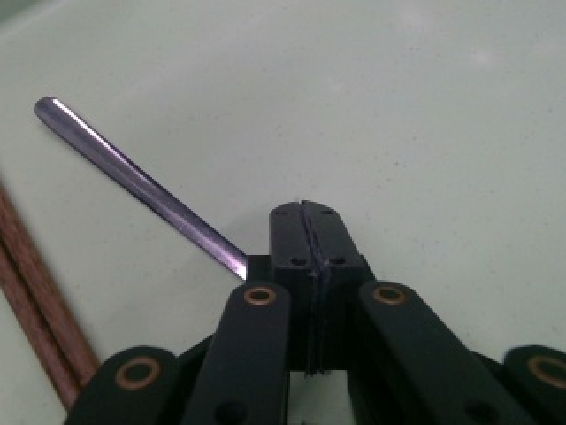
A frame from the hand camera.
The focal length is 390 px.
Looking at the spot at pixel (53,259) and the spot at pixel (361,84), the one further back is the spot at pixel (361,84).
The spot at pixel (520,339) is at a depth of 10.9 cm.
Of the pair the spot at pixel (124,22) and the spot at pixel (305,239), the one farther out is the spot at pixel (124,22).
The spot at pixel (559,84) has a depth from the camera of 14.5 cm.
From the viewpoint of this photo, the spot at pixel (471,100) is 14.2 cm away.
